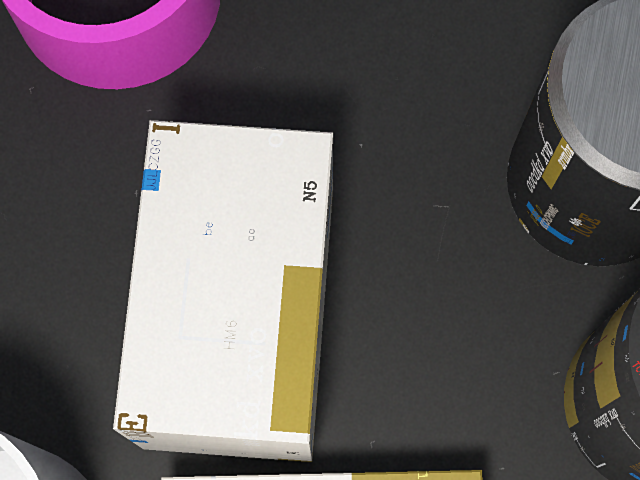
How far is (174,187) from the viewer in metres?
0.446

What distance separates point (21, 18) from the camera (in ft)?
1.608

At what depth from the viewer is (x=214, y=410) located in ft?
1.393

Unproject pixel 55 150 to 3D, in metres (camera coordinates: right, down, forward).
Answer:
(-0.113, -0.038, 0.526)

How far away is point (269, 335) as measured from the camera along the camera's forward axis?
1.415ft

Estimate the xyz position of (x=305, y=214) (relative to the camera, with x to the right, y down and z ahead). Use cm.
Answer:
(-0.5, -0.9, 44.3)

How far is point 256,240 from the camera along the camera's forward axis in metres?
0.440

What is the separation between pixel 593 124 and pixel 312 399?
0.133 m

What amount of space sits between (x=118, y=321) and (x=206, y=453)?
6.6 centimetres

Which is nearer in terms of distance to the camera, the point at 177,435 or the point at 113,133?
the point at 177,435

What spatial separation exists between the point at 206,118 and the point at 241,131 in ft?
0.268

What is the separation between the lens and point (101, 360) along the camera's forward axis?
0.502m

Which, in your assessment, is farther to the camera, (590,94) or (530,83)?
(530,83)

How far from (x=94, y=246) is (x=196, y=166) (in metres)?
0.088

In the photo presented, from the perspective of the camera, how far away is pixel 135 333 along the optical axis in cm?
43.2

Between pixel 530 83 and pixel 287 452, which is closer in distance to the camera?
pixel 287 452

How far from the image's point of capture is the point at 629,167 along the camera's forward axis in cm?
40.6
